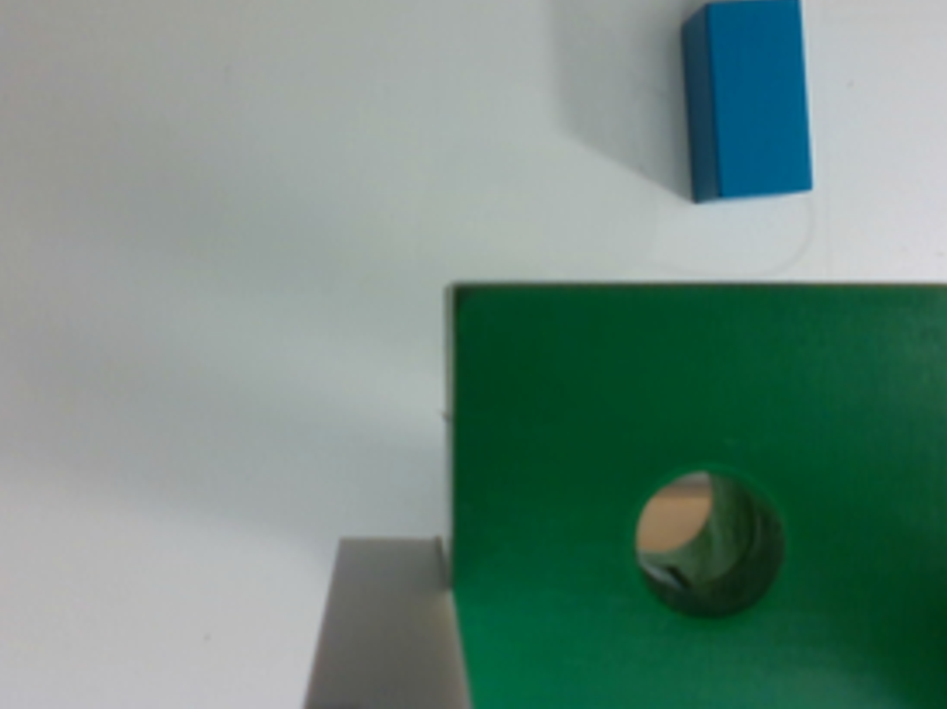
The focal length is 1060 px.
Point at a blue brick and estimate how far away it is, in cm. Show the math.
Pixel: (741, 43)
Edges: (740, 3), (753, 196)
Apparent size = √((753 − 740)² + (196 − 3)²) = 193 px
Real size ≈ 5.9 cm
Distance = focal length × real size ÷ apparent size = 1060 × 5.9 ÷ 193 = 32.4 cm
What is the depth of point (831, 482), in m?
0.104
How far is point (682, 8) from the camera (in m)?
0.352
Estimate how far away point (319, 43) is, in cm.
35.4
